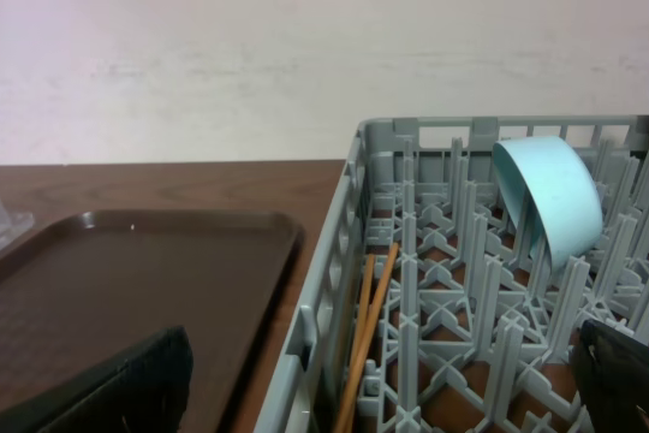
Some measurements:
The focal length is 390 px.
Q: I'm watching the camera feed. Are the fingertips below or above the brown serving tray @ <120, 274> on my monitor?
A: Below
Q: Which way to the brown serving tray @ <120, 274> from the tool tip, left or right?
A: Left
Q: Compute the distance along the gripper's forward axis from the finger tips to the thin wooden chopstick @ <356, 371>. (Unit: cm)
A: 12.0cm
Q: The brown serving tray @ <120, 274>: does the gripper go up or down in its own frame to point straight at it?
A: Down
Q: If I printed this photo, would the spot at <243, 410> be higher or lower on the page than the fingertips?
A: Lower
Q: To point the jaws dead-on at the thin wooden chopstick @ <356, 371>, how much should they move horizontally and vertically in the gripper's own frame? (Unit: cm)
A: 1.3cm left; 13.1cm down
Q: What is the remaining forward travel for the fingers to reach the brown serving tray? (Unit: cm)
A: 25.4cm
